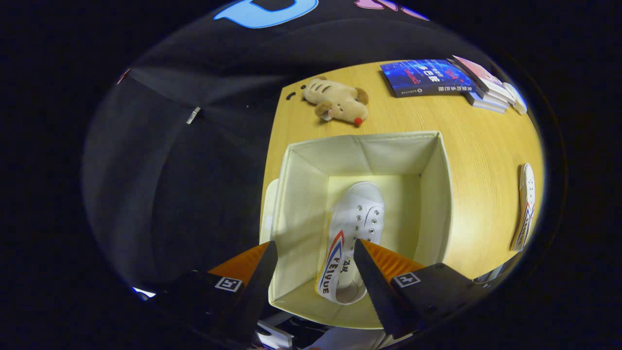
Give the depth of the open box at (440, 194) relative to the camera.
Its depth is about 146 mm.
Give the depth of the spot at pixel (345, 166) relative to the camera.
Its depth is about 272 mm.
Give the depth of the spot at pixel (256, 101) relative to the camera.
Its depth is about 718 mm.
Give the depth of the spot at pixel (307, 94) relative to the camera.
Its depth is about 424 mm.
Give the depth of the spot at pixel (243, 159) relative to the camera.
Its depth is about 806 mm.
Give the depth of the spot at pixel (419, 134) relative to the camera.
Its depth is about 143 mm.
